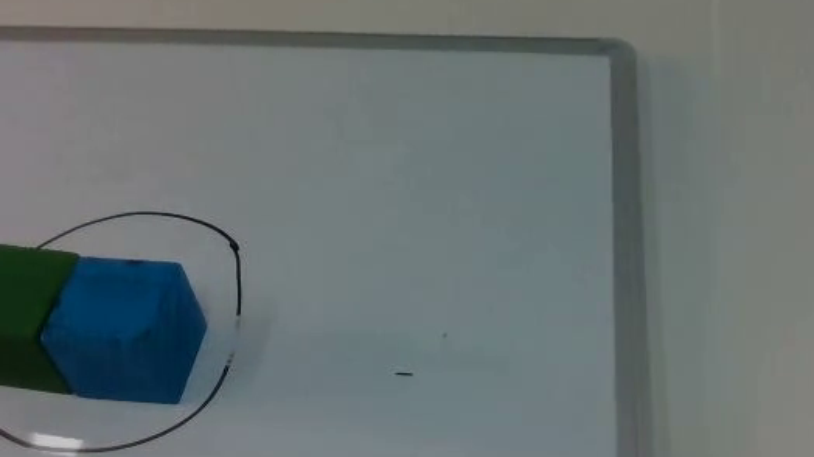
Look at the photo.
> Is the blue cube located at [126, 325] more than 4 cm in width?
yes
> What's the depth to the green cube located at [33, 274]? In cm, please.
44.3 cm
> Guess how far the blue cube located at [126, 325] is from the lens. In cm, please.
42.1 cm
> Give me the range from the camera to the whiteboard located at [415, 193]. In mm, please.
545 mm
